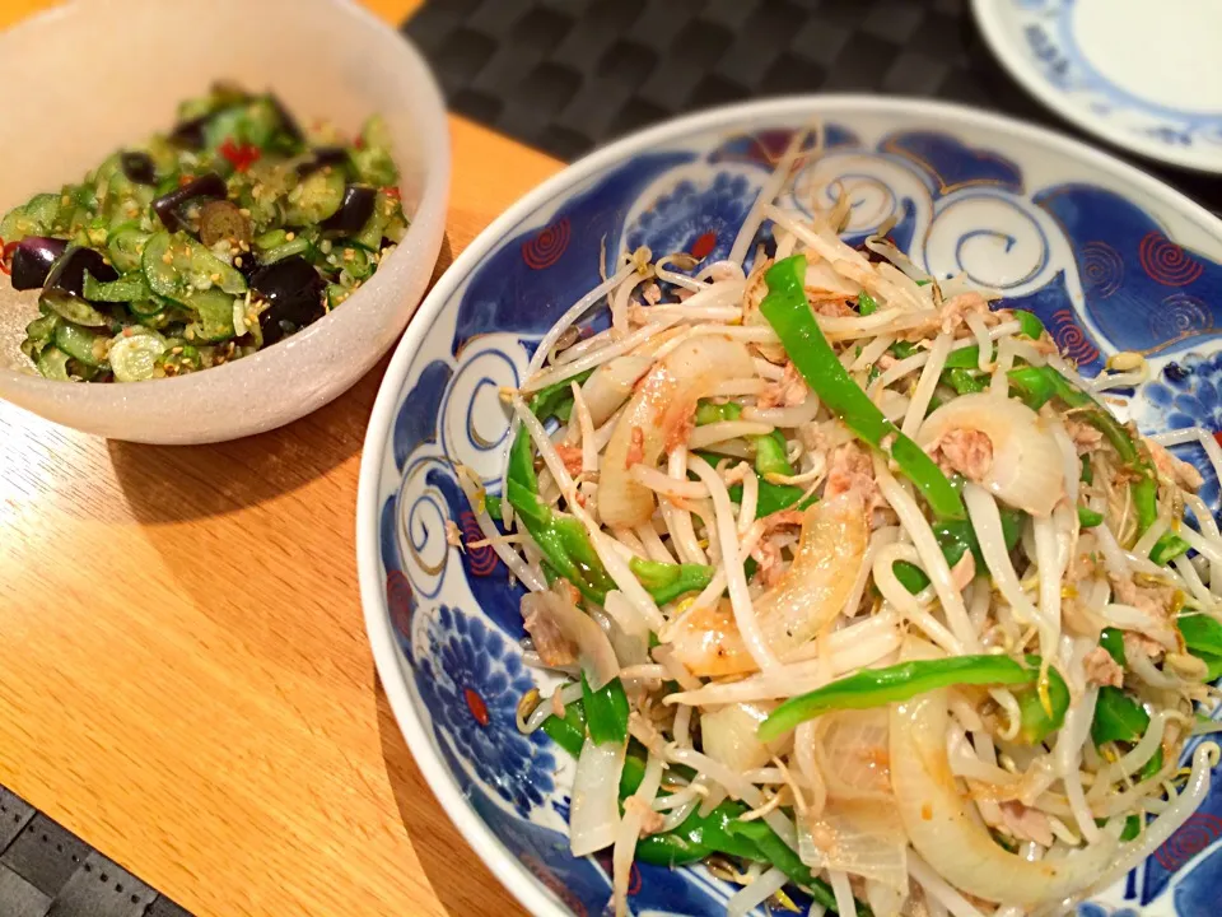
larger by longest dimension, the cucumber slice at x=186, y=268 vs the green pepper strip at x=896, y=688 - the green pepper strip
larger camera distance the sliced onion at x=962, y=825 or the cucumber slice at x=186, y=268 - the cucumber slice
